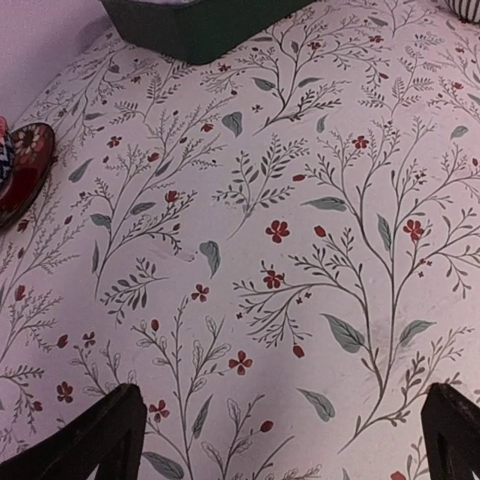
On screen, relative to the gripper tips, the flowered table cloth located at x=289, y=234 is higher.
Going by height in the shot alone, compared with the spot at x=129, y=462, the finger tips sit higher.
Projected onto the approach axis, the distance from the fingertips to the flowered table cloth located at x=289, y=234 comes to 15.0 centimeters.
